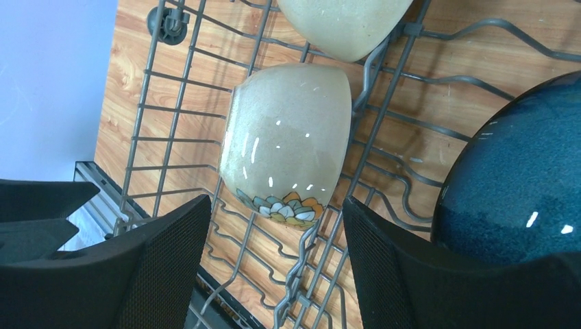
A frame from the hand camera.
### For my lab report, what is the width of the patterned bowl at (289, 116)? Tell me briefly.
To grasp the patterned bowl at (289, 116), the gripper must open about 69 mm.

